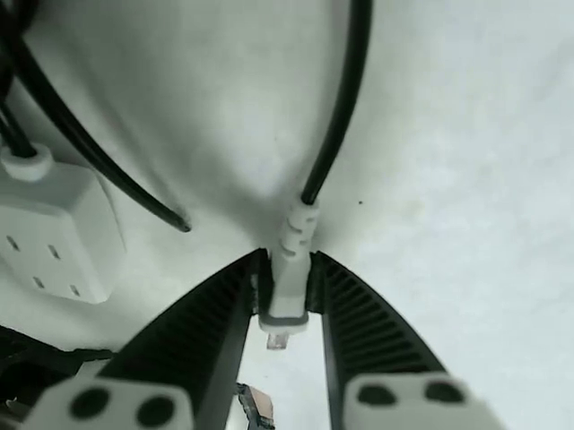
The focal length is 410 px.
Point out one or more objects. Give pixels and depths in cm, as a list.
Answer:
- white outlet socket (56, 235): 11.0 cm
- white two-prong plug (291, 260): 11.1 cm

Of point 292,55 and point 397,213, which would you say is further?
point 397,213

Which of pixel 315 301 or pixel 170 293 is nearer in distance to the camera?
pixel 315 301

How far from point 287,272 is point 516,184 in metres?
0.061

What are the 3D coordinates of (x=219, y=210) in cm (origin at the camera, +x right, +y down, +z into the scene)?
(-1.9, 0.1, 12.2)

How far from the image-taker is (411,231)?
0.112 meters

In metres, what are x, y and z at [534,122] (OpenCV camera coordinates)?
(0.052, -0.018, 0.084)

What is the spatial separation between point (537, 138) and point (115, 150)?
0.338 feet

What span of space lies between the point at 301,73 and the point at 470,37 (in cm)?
3.2

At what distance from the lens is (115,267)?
0.452 ft

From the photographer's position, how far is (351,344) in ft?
0.301

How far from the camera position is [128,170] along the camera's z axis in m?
0.117

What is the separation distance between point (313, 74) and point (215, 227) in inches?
2.41

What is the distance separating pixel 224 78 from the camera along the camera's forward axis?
3.54 inches

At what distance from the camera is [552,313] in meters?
0.125

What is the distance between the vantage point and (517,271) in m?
0.115

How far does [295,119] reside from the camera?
0.094 metres

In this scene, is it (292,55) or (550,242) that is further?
(550,242)
